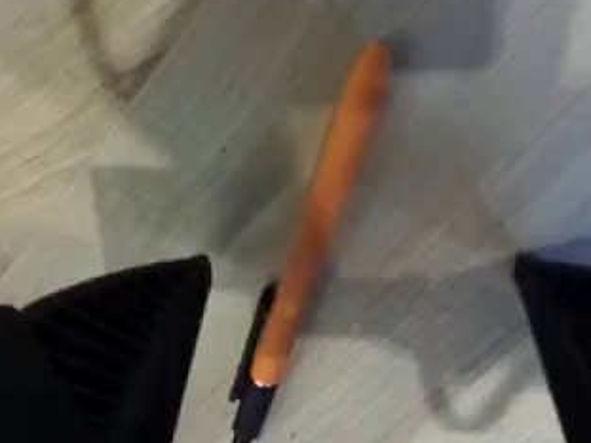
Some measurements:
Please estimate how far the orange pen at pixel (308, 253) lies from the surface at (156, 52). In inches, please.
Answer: Looks like 2.8 inches.
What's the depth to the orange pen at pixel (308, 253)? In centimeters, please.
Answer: Roughly 20.5 centimeters from the viewpoint.
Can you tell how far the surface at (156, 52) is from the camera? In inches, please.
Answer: The surface at (156, 52) sits about 7.6 inches away.
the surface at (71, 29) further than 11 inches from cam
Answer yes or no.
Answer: no
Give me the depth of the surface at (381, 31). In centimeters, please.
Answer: Roughly 18.2 centimeters.
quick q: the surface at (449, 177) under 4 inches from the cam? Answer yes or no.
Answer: no
